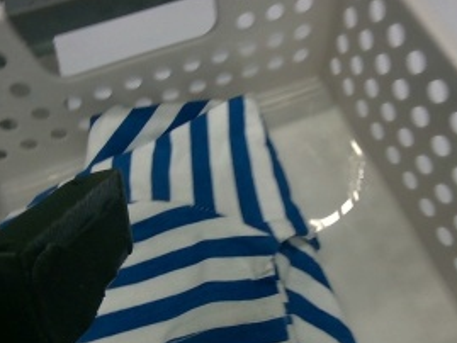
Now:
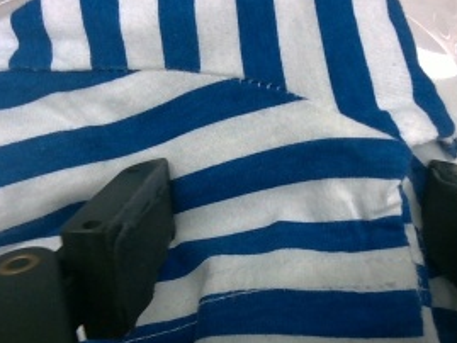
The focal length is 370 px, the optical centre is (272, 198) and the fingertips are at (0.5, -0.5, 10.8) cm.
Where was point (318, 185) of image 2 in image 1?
[230, 260]
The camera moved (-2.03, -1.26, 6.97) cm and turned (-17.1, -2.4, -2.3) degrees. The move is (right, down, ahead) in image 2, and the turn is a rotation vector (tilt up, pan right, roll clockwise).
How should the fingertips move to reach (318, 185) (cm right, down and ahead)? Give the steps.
Same point in image 1: (230, 260)
Lens distortion: small
Without the rotation = (230, 260) rotated by (17.1, 2.4, 2.3) degrees = (246, 147)
Parallax in x = 246 - 318 = -72 px
Pixels from centre = 246 - 272 = -26 px
Depth = (focal length × move right - pixels from centre × move ahead) / parallax = (370 × (-2.03) - (-26) × 6.97) / (-72) = (-751.1 - (-181.22)) / (-72) = -569.88 / (-72) = 7.9 cm
Right of the camera = (x - centre x) × depth / focal length = (318 - 272) × 7.9 / 370 = 1.0 cm
Down from the camera = (y - centre y) × depth / focal length = (185 - 198) × 7.9 / 370 = -0.3 cm
From the fingertips = (right, down, depth) - fingertips = (1.0, -0.3, 7.9) - (0.5, -0.5, 10.8) = (0.5, 0.2, -2.9) cm
Would the fingertips close on that exact spot? maybe
